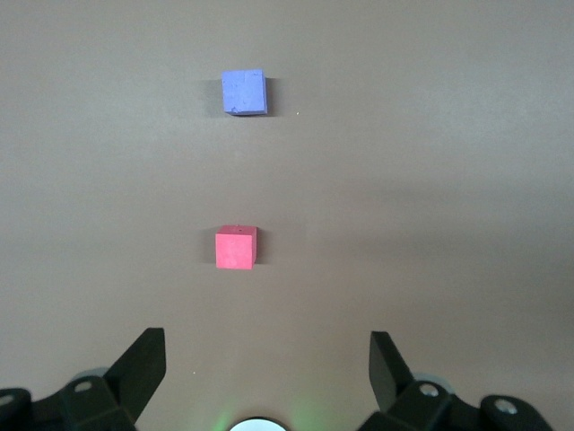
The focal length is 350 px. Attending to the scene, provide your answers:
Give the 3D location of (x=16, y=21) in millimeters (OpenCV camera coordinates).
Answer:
(-438, -318, 556)

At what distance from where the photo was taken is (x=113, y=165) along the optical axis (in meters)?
0.602

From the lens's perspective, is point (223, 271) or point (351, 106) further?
point (223, 271)

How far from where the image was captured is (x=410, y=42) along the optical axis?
1.812 feet

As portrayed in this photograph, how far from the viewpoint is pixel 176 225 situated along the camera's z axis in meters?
0.623

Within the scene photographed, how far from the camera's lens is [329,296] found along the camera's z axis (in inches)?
25.45

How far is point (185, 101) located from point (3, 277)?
481 millimetres

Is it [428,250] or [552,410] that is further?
[552,410]

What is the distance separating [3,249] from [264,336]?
511mm

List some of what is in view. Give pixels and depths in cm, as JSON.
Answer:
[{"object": "pinkish-red cube", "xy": [236, 248], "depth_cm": 56.7}, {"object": "purple-blue cube", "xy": [243, 92], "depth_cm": 51.6}]

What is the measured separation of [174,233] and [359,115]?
38.3 cm

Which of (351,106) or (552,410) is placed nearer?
(351,106)

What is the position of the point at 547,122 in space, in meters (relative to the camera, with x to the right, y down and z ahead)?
(0.429, -0.161, 0.574)

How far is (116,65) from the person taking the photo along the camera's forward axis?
0.568 m

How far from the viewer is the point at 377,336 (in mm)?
141

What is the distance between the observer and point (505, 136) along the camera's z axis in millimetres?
580

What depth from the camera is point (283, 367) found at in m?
0.679

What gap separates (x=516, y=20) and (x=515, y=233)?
0.348m
